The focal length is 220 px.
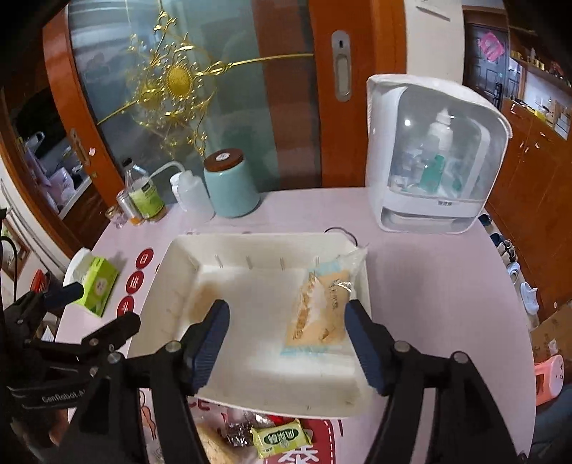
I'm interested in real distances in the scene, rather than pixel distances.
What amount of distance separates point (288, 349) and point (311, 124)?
0.458 meters

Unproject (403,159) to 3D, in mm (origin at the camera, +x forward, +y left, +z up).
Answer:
(291, -186, 138)

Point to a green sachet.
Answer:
(280, 442)

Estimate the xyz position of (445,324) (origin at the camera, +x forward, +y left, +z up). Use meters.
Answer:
(0.276, -0.265, -0.131)

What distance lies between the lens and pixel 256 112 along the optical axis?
1.406 feet

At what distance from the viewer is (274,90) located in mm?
385

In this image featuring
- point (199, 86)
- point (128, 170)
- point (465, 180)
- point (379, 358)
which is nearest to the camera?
point (379, 358)

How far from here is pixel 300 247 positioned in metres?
0.340

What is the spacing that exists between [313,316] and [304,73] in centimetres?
46.0

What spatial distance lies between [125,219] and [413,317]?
2.622 ft

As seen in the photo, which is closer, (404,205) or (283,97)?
(404,205)

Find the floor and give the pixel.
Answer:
(517,286)

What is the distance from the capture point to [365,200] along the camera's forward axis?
48.5 cm

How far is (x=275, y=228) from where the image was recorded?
45.8 centimetres

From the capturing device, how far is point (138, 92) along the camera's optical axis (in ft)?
1.125

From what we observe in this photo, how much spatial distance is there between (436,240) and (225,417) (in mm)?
505

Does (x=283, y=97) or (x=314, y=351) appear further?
(x=283, y=97)

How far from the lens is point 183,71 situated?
32.0 centimetres

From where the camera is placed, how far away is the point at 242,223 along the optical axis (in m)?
0.479
